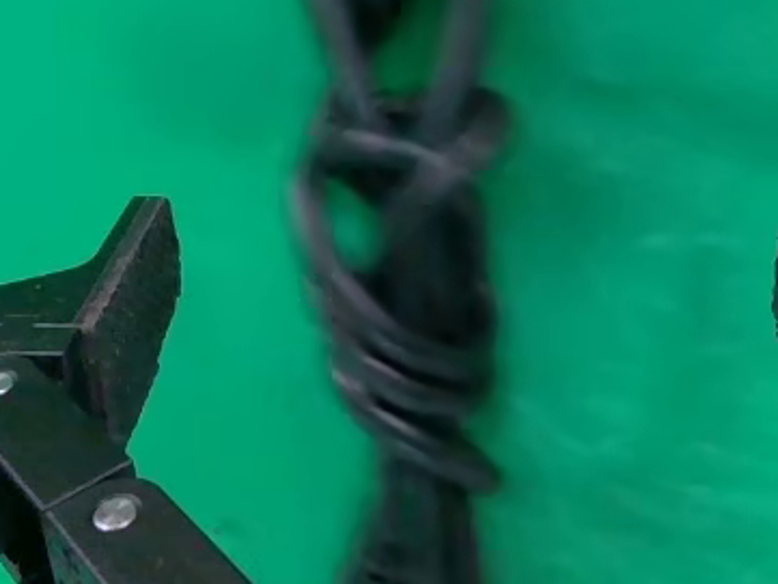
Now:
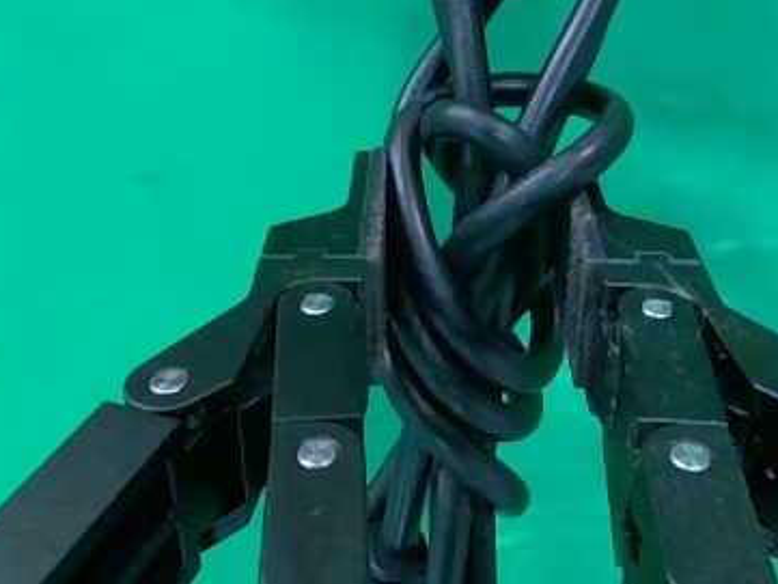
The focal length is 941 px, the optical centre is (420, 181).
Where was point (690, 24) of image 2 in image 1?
[628, 35]
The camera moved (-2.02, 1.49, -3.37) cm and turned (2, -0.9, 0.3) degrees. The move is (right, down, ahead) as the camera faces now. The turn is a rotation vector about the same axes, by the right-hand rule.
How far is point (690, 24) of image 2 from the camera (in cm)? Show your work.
Same point in image 1: (628, 35)
Lens distortion: small
Corrected for the turn = (628, 35) rotated by (-2, 0.9, -0.3) degrees = (642, 67)
Shift in x = 642 - 690 = -48 px
Pixels from centre = 642 - 420 = 222 px
Depth = (focal length * move right - pixels from centre * move ahead) / shift = (941 * (-2.02) - 222 * (-3.37)) / (-48) = (-1900.82 - (-748.14)) / (-48) = -1152.68 / (-48) = 24.0 cm
